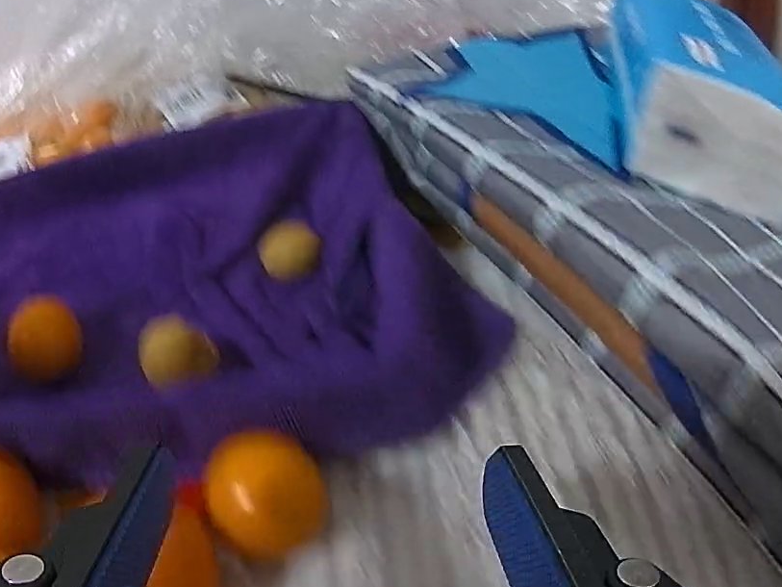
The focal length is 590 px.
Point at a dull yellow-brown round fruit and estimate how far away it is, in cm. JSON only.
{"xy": [292, 248], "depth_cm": 24.1}
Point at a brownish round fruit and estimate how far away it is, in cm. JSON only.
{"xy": [40, 330], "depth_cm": 21.5}
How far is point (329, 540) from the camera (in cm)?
16.3
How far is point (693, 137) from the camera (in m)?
0.205
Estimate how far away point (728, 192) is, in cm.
21.4
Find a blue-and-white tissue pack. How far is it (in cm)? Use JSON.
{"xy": [714, 122], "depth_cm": 19.7}
